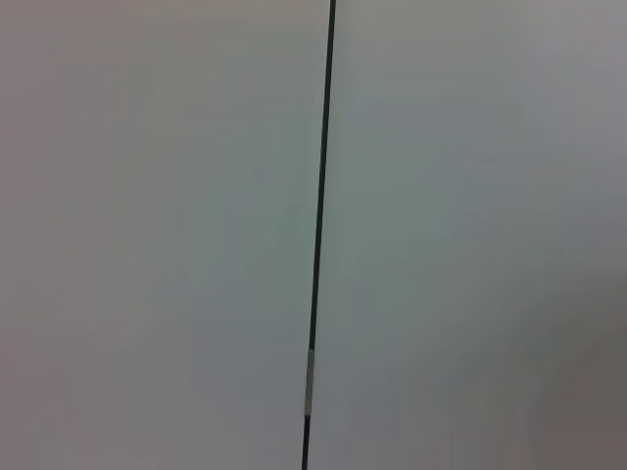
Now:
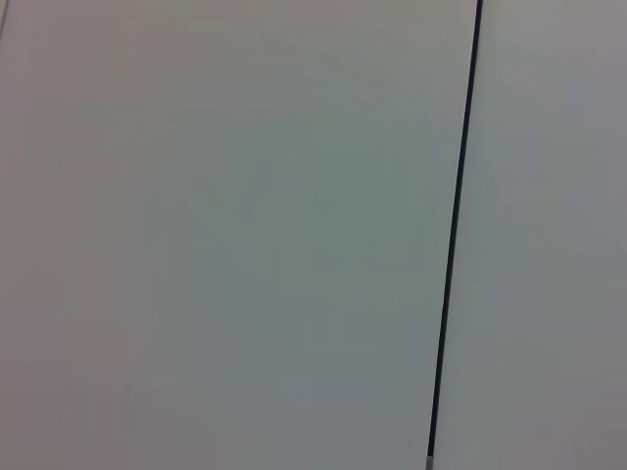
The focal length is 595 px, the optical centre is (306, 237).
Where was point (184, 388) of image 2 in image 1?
[59, 312]
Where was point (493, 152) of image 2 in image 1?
[357, 53]
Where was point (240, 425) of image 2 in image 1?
[120, 343]
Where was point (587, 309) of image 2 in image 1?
[448, 203]
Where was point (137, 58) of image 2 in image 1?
out of view
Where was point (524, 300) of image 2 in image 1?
[391, 198]
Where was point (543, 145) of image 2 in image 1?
[404, 45]
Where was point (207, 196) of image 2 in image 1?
[65, 111]
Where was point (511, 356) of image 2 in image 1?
[381, 253]
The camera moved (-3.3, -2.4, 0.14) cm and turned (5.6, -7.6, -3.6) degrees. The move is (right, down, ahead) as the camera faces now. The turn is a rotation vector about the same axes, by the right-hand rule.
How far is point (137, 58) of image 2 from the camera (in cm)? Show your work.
Same point in image 1: out of view, so can't triangulate
Depth ≈ 48.5 cm
